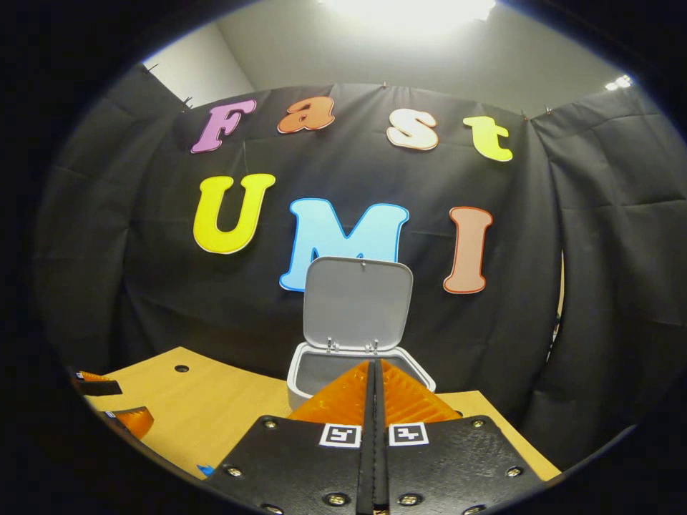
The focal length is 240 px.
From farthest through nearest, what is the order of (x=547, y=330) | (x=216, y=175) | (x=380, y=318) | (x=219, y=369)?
(x=216, y=175)
(x=219, y=369)
(x=547, y=330)
(x=380, y=318)

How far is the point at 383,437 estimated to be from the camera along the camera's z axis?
61 mm

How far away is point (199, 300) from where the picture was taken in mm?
674

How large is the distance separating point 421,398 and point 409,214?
1.968ft

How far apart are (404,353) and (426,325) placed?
276mm

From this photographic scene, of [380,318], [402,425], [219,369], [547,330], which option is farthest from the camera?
[219,369]

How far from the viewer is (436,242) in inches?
24.48

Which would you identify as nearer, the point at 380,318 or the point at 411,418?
the point at 411,418

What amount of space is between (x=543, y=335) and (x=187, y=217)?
133.8 centimetres

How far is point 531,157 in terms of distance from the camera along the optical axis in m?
0.579

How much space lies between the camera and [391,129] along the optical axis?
0.661m

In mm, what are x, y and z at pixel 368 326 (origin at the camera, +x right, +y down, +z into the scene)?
(45, 146, 408)

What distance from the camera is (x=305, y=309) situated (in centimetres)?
39.2

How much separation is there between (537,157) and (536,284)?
57.2cm

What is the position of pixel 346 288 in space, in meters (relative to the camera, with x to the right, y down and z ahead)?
(0.004, 0.061, 0.392)

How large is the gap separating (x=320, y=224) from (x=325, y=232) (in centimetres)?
3.1

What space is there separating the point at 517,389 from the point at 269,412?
32.87 inches

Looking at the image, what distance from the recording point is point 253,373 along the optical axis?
663mm

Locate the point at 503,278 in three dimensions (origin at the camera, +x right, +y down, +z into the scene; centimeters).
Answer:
(51.7, 7.6, 61.2)

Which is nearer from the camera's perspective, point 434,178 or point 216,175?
point 434,178

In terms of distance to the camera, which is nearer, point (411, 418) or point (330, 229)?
point (411, 418)

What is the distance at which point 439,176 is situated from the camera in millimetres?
633

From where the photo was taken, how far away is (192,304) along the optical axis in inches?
26.57
